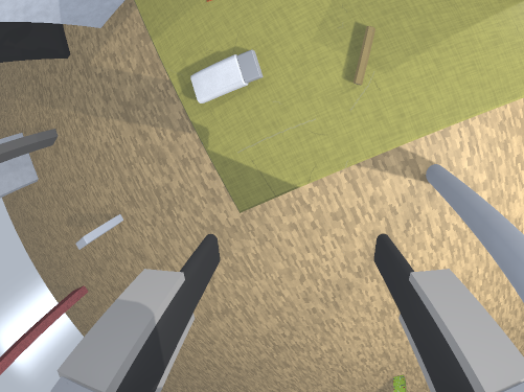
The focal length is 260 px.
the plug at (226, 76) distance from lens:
16.8 centimetres.
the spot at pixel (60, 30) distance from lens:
124.4 centimetres.
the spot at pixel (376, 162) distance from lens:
99.6 centimetres.
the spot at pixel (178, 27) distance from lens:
17.5 centimetres.
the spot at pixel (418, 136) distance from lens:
15.0 centimetres.
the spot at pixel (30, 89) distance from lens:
158.6 centimetres.
